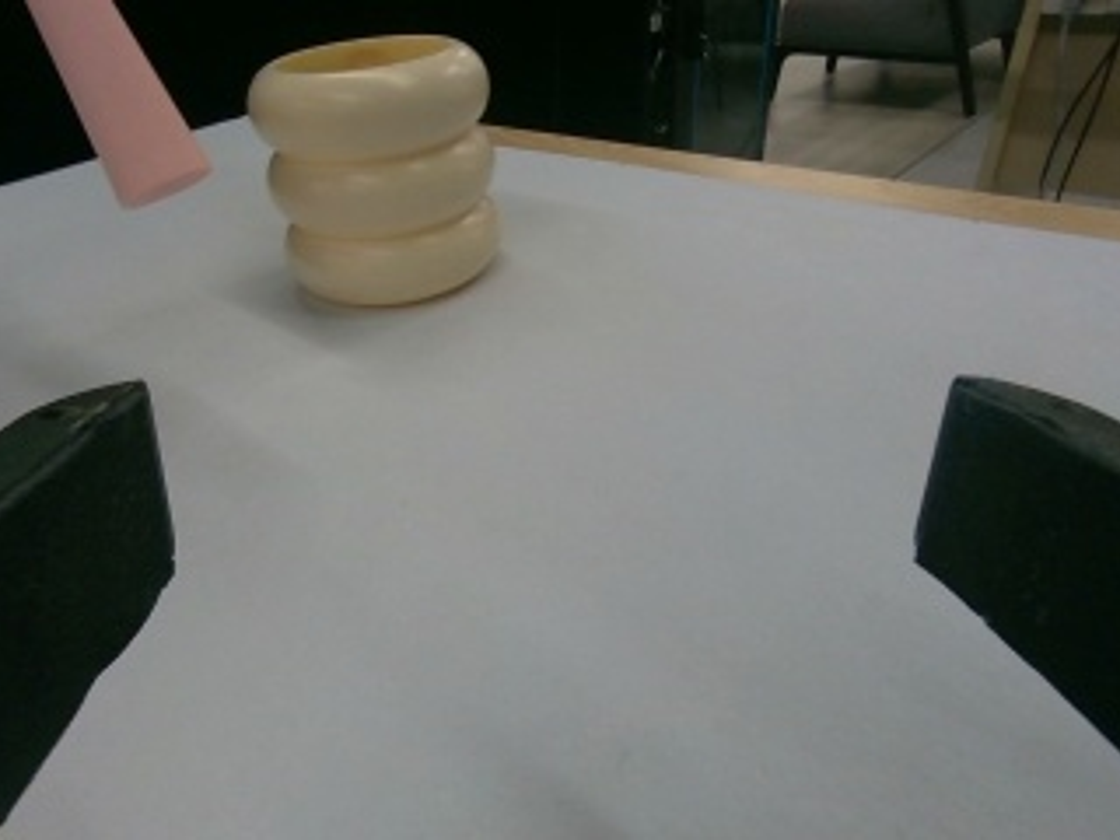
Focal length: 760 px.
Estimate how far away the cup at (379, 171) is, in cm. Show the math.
Physical size ≈ 9.7 cm
Endpoints: (268, 179), (491, 164)
Size in the image = √((491 − 268)² + (179 − 164)²) = 224 px
Distance = focal length × physical size / size in the image = 760 × 9.7 / 224 = 32.9 cm
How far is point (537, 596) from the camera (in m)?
0.197
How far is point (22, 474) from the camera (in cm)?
6.7
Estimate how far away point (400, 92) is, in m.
0.296
